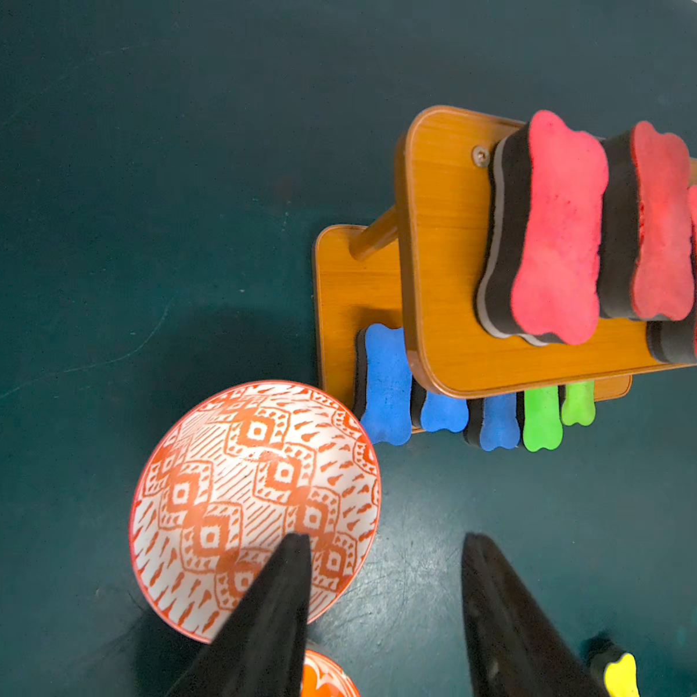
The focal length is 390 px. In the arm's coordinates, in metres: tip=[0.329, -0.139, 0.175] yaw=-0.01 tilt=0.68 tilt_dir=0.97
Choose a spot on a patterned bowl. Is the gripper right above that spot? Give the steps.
Patterned bowl: pixel (263, 466)
Spot straight below the gripper: (284, 450)
Offset right in the image ≈ -0.011 m
Offset up in the image ≈ -0.008 m
Image right, in the arm's axes = (cos(yaw), sin(yaw)) = (cos(-0.01), sin(-0.01)) = (1.000, -0.010)
Image up, in the arm's axes = (-sin(yaw), cos(yaw)) = (0.010, 1.000)
Move = offset right × image right + offset up × image up = -0.011 × (1.000, -0.010) + (-0.008) × (0.010, 1.000) = (-0.011, -0.008) m
Target = tip + move = (0.329, -0.139) + (-0.011, -0.008) = (0.318, -0.147) m
Distance to move = √((-0.011)² + (-0.008)²) = 0.014 m
Lined up (within 0.02 m)? 0.014 < 0.02, so yes
